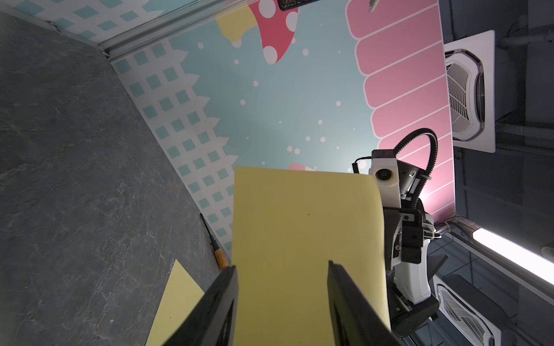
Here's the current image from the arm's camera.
What is the true 3D distance from the point at (155, 85) to the point at (57, 317)?
about 20.2 in
Depth check: which is nearer the camera, the point at (495, 135) or the point at (119, 57)?
the point at (119, 57)
Tell me how far it is between the point at (119, 57) and the point at (136, 92).
about 3.3 in
